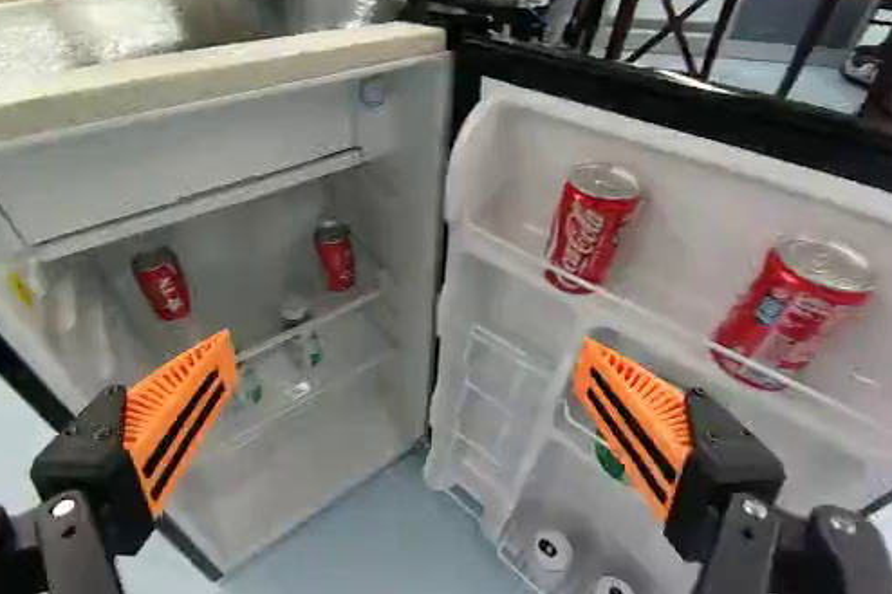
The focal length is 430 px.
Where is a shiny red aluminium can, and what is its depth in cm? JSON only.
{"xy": [159, 273], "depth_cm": 59.2}
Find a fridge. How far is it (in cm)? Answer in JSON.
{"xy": [26, 138], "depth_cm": 26.8}
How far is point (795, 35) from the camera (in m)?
2.892
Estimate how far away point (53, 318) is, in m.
0.397
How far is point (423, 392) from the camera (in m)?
0.810
